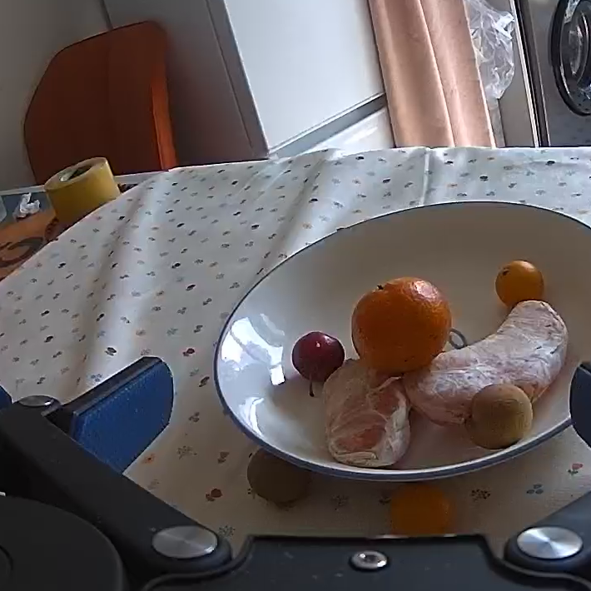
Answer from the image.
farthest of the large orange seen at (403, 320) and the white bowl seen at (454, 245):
white bowl
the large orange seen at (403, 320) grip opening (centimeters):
4.3
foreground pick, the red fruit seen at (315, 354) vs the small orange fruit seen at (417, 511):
small orange fruit
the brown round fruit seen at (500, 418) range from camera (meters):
0.217
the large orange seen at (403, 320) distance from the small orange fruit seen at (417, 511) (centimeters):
7.8
